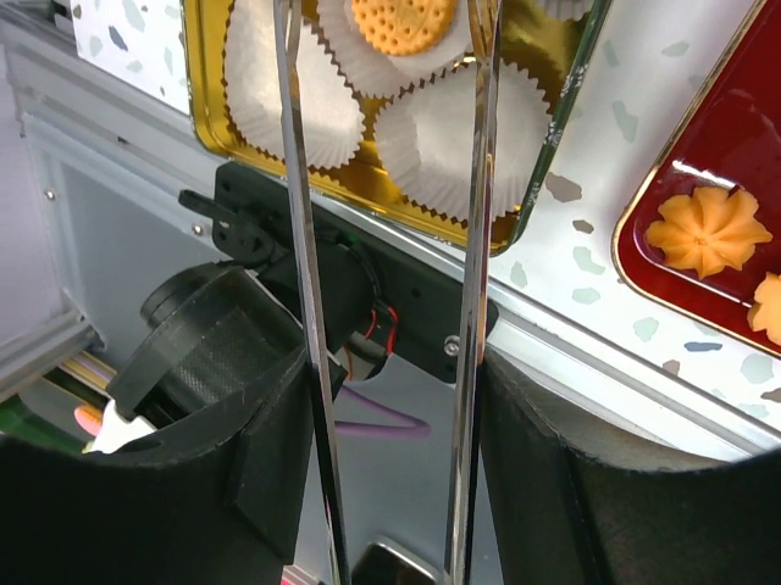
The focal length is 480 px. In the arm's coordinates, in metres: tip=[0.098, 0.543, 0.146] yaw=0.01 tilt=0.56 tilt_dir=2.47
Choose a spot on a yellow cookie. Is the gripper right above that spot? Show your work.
Yellow cookie: pixel (399, 27)
Where the gripper would land: (481, 253)
Gap right in the picture ≈ -0.050 m
Gap up in the picture ≈ 0.089 m
Picture right, in the arm's axes = (cos(yaw), sin(yaw)) = (cos(0.01), sin(0.01)) = (1.000, 0.010)
Picture up, in the arm's axes = (-sin(yaw), cos(yaw)) = (-0.010, 1.000)
Move = gap right · picture right + gap up · picture up = -0.050 · (1.000, 0.010) + 0.089 · (-0.010, 1.000) = (-0.051, 0.088) m
New position = tip + move = (0.098, 0.543) + (-0.051, 0.088) = (0.047, 0.631) m
Length of the move = √((-0.051)² + 0.088²) = 0.102 m
Lined up (within 0.02 m)? 0.102 ≥ 0.02, so no
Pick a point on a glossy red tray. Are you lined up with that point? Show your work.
Glossy red tray: pixel (725, 143)
Where the gripper would land: (481, 253)
Gap right in the picture ≈ 0.085 m
Gap up in the picture ≈ 0.048 m
Picture right, in the arm's axes = (cos(yaw), sin(yaw)) = (cos(0.01), sin(0.01)) = (1.000, 0.010)
Picture up, in the arm's axes = (-sin(yaw), cos(yaw)) = (-0.010, 1.000)
Move = gap right · picture right + gap up · picture up = 0.085 · (1.000, 0.010) + 0.048 · (-0.010, 1.000) = (0.085, 0.049) m
New position = tip + move = (0.098, 0.543) + (0.085, 0.049) = (0.183, 0.592) m
Length of the move = √(0.085² + 0.049²) = 0.098 m
Lined up (within 0.02 m)? 0.098 ≥ 0.02, so no
